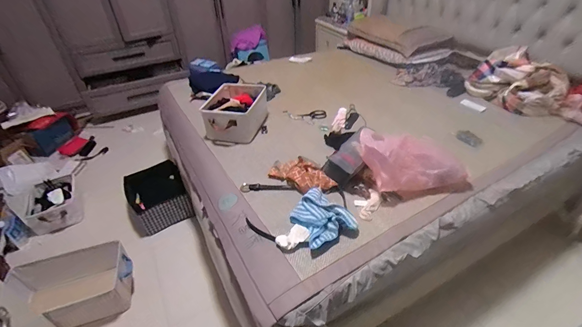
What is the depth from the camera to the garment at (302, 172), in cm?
118.8
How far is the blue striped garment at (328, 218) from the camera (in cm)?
103.4
